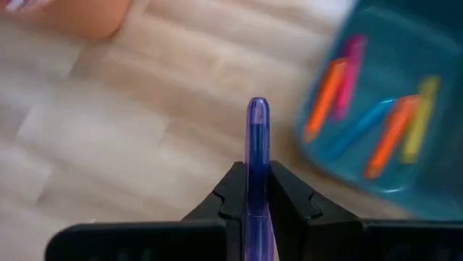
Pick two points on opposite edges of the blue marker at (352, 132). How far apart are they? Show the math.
Real size ≈ 8.8 cm
Edges: (327, 155), (393, 98)
Size in the image = √((393 − 327)² + (155 − 98)²) = 87 px
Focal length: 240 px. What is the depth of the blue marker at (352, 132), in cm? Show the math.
Depth = focal length × real size ÷ size in the image = 240 × 8.8 ÷ 87 = 24.3 cm
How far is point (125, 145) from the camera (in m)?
0.231
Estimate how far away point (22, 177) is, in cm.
22.6
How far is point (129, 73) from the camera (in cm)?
24.2
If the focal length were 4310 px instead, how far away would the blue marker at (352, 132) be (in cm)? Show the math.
Depth = focal length × real size ÷ size in the image = 4310 × 8.8 ÷ 87 = 436.0 cm
